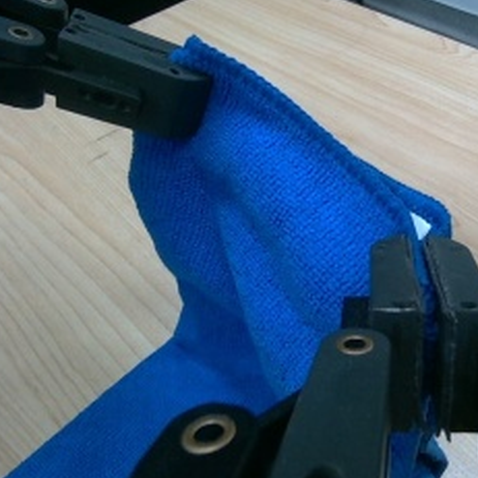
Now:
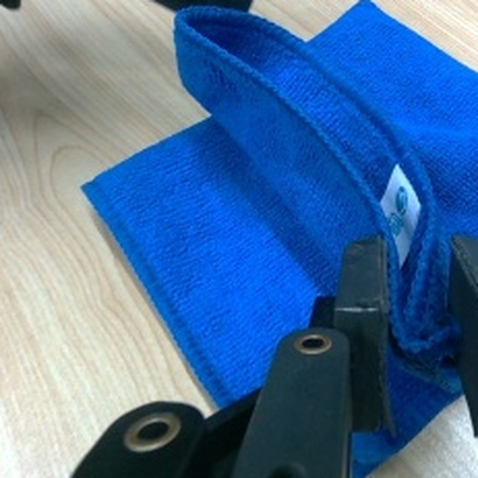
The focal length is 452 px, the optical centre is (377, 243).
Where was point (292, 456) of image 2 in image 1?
on the gripper
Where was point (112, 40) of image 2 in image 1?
out of view
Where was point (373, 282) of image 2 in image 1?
on the gripper
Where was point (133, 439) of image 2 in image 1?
on the gripper
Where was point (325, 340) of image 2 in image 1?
on the gripper
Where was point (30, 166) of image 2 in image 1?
out of view
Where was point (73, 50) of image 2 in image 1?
out of view
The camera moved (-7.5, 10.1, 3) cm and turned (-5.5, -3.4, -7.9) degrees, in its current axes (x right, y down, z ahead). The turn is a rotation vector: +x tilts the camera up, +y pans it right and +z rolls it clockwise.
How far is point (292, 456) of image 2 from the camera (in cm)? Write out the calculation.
Match in image 1: it moves with the camera, so can't triangulate
Depth by eye ≈ 4.9 cm
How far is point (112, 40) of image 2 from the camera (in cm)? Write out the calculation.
Match in image 1: out of view, so can't triangulate
Depth by eye ≈ 23.6 cm
